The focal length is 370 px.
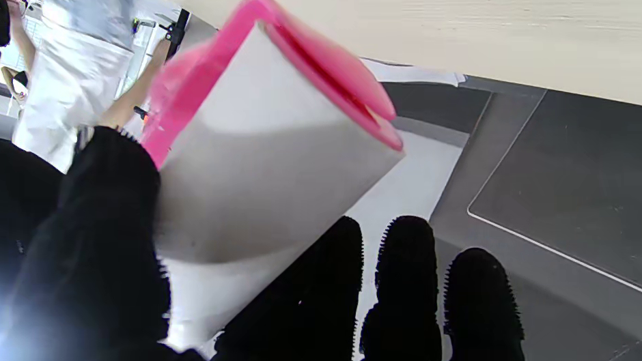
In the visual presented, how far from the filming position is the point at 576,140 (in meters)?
0.453

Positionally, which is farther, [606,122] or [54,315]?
[606,122]

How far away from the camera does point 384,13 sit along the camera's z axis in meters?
0.395

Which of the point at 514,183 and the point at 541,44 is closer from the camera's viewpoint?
the point at 541,44

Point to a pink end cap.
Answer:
(333, 71)

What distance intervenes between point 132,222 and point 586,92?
1.401 feet

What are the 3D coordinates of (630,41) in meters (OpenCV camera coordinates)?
(0.202, -0.091, 0.273)

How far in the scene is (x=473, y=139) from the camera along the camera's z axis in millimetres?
531

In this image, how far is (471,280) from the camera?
118 mm

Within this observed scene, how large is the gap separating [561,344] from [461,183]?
0.213 metres

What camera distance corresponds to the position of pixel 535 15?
28.9 cm

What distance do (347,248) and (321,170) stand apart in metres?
0.047

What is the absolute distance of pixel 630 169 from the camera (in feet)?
1.350

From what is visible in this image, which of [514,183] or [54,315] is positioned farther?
[514,183]

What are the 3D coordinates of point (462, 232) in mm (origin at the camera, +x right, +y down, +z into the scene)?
(178, 67, 489)

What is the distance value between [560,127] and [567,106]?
25 mm

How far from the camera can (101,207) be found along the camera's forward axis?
66 millimetres

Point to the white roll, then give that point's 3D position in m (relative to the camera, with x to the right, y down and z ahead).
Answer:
[258,161], at (-0.015, -0.004, 0.087)

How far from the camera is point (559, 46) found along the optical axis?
31.8 centimetres
